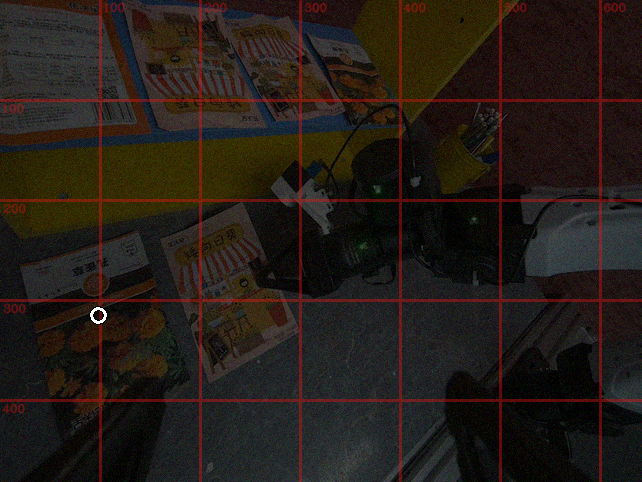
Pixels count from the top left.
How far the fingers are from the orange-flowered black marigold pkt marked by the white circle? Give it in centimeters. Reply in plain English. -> The gap is 30.8 centimeters.
